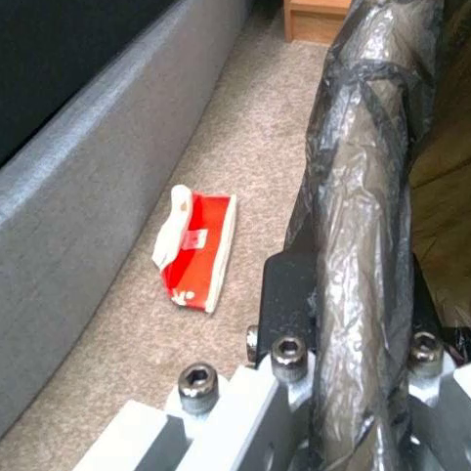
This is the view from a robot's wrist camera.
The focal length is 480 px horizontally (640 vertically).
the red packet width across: 9.7 centimetres
